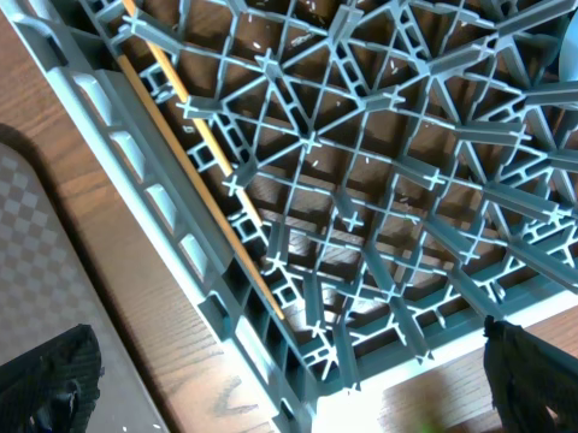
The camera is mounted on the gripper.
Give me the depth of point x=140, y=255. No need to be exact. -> Around 35 centimetres.
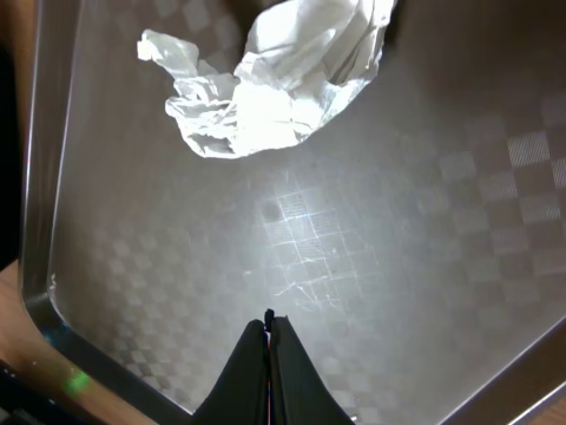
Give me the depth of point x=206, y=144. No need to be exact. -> Around 15 centimetres.
